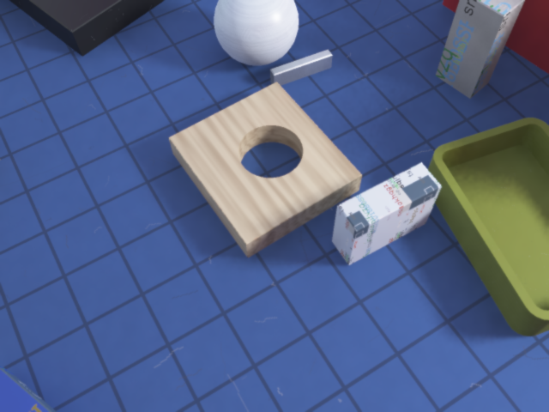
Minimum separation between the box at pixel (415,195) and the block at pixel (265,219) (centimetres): 2.2 cm
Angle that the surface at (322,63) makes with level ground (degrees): 89 degrees
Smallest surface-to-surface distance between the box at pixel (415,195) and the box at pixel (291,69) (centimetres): 13.7 cm
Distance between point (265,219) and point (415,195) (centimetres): 9.7 cm
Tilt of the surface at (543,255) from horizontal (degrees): 0 degrees
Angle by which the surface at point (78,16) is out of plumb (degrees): 90 degrees
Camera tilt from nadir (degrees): 31 degrees
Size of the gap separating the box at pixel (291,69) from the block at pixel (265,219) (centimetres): 1.1 cm
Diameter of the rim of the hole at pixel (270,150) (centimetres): 4.6 cm
